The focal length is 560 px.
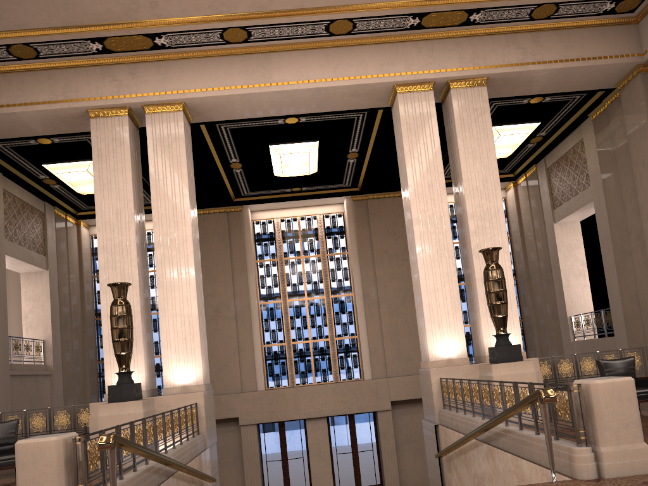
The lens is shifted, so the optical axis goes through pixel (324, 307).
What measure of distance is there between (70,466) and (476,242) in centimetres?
790

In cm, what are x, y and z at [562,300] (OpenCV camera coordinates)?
(653, -17, 1524)

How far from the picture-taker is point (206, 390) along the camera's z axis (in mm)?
10014

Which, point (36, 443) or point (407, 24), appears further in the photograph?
point (407, 24)

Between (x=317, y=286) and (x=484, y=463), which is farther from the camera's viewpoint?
(x=317, y=286)

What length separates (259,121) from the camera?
39.1 ft

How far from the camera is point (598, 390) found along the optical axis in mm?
4756

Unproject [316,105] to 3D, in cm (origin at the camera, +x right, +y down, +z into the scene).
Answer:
(-16, -401, 1113)

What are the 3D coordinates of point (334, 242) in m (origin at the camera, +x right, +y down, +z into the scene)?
(0.33, -2.05, 17.75)

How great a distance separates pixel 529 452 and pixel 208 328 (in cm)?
1233

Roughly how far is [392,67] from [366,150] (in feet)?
12.2

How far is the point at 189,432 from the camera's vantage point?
950 cm

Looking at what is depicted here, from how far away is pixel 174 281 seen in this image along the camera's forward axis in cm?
1008

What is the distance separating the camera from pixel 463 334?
10.1 metres

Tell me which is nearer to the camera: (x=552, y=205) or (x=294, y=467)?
(x=552, y=205)

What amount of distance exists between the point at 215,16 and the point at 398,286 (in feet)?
31.4

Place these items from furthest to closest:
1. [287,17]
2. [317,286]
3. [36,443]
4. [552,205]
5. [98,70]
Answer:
1. [317,286]
2. [552,205]
3. [98,70]
4. [287,17]
5. [36,443]

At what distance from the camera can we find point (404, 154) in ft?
34.4

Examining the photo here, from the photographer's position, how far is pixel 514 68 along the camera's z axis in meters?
10.6

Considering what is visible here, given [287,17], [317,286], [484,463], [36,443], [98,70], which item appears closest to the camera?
[36,443]

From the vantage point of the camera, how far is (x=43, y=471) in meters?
4.55

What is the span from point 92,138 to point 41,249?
5.56 metres

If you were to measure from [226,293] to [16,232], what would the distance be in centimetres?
577
